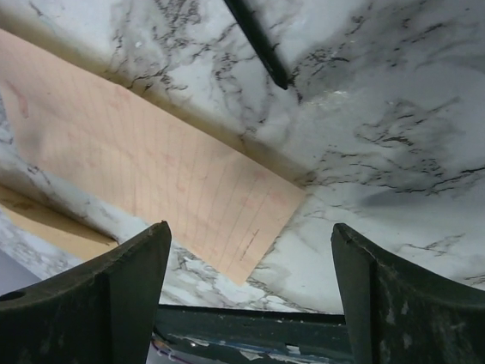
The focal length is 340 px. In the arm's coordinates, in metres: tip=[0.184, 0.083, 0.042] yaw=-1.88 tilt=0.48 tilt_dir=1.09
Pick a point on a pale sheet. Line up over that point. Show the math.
Pale sheet: at (81, 128)
Going straight down, the gripper lands at: (278, 187)
Offset right in the image ≈ -0.137 m
Offset up in the image ≈ -0.004 m
Image right, in the arm's axes = (cos(yaw), sin(yaw)) = (cos(-1.88), sin(-1.88)) = (-0.304, -0.953)
Image up, in the arm's axes = (-sin(yaw), cos(yaw)) = (0.953, -0.304)
Move = offset right × image right + offset up × image up = -0.137 × (-0.304, -0.953) + (-0.004) × (0.953, -0.304) = (0.038, 0.132) m
New position = tip + move = (0.184, 0.083) + (0.038, 0.132) = (0.222, 0.215) m
Length of the move = √(0.038² + 0.132²) = 0.137 m
Already lined up (within 0.02 m)? 0.137 ≥ 0.02, so no
